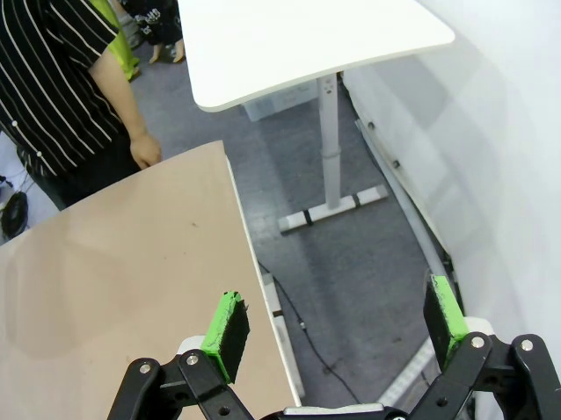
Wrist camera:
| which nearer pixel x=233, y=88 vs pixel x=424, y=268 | Pixel x=233, y=88. |
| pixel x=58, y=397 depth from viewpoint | 353 millimeters. |
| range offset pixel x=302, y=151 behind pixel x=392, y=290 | 469 millimeters. |
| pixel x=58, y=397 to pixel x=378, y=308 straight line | 1058 millimeters. |
